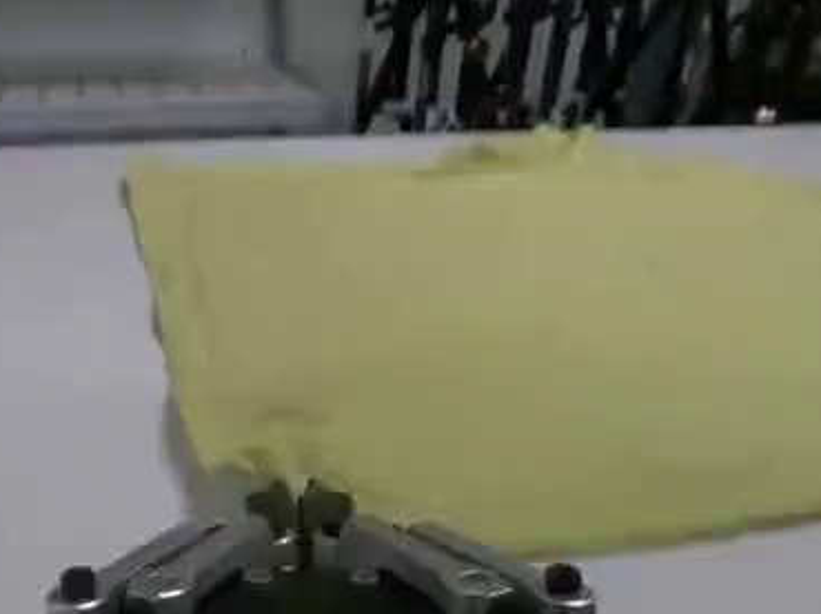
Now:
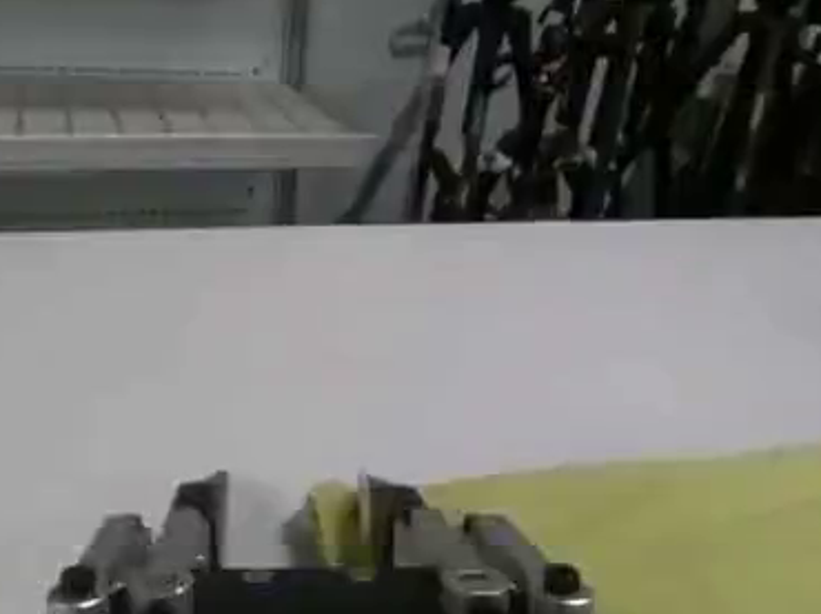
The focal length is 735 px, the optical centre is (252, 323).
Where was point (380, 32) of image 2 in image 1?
[347, 11]
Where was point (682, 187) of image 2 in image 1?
hidden
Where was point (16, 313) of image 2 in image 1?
[22, 180]
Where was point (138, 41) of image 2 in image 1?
[143, 29]
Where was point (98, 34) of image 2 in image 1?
[109, 25]
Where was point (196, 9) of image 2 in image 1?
[191, 0]
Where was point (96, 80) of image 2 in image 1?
[108, 63]
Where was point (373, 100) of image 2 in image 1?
[344, 70]
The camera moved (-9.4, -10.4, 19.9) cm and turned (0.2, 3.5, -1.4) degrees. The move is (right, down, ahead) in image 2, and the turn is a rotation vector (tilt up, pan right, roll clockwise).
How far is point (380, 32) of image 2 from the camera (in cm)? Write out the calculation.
Same point in image 1: (347, 11)
Lens distortion: small
With the camera's turn undone = (347, 11) rotated by (-0.2, -3.5, 1.4) degrees = (309, 18)
Shift in x = 309 - 380 = -71 px
Pixels from centre = 309 - 252 = 57 px
Depth = (focal length × move right - pixels from centre × move ahead) / shift = (735 × (-9.4) - 57 × 19.9) / (-71) = (-6909 - 1134.3) / (-71) = -8043.3 / (-71) = 113.3 cm
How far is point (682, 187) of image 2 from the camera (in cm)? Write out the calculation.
Same point in image 1: hidden, so can't triangulate
Estimated depth ≈ 135.1 cm
